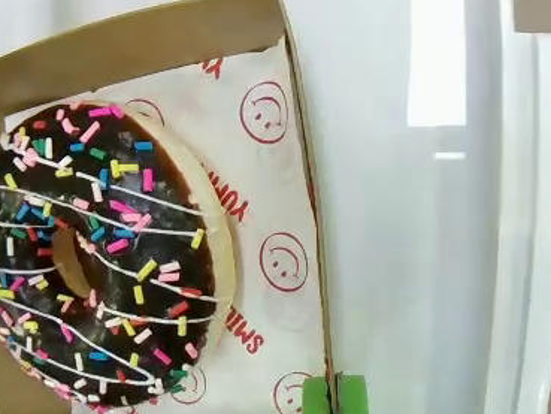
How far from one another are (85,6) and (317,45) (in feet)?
0.274

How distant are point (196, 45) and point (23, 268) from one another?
8.2cm

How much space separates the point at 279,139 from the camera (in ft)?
0.510

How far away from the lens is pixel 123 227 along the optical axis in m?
0.140

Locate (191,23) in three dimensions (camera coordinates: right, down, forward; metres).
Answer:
(-0.024, -0.052, 0.147)

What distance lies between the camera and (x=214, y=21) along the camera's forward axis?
5.78 inches

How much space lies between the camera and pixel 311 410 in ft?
0.407

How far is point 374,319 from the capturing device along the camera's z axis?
161 mm

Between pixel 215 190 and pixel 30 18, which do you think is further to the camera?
pixel 30 18

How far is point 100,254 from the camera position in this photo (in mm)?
144

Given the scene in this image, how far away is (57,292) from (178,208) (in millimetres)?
47

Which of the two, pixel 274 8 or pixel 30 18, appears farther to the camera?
pixel 30 18

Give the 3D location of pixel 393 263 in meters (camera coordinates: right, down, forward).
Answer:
(0.035, 0.017, 0.159)

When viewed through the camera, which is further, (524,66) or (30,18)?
(30,18)

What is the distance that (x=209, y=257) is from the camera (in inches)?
5.68

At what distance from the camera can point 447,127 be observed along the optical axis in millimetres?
149

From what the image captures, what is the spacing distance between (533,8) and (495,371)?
11.1 centimetres
